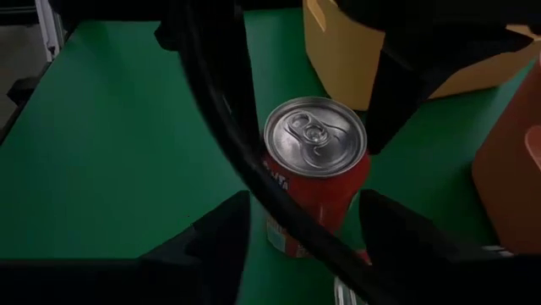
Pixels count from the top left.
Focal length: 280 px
Operator: Move the jaws to point at the can at (x=316, y=161): how far each way? Roughly is fine.
Robot: right 0.01 m / up 0.00 m
Operator: If the hand keeps moving straight where it points, how far until the fingertips are level with the can at (x=316, y=161)? Roughly is fine.
Robot: 0.03 m
